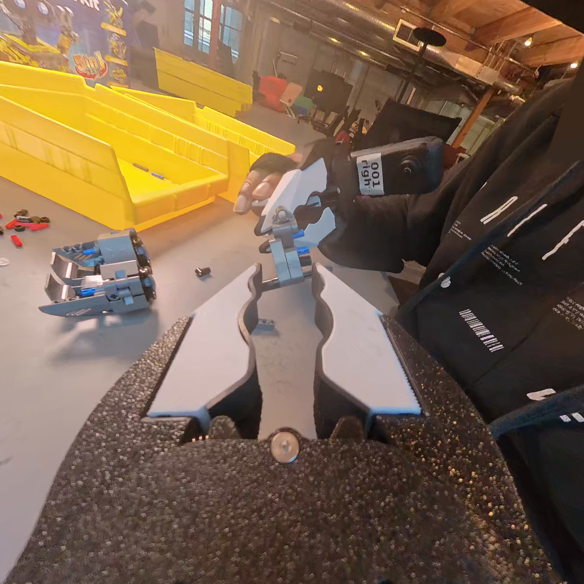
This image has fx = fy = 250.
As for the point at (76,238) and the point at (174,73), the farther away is the point at (174,73).
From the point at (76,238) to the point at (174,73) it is 86.5 centimetres.
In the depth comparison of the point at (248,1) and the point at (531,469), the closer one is the point at (531,469).
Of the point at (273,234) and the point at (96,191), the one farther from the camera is the point at (96,191).
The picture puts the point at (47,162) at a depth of 26.3 centimetres.
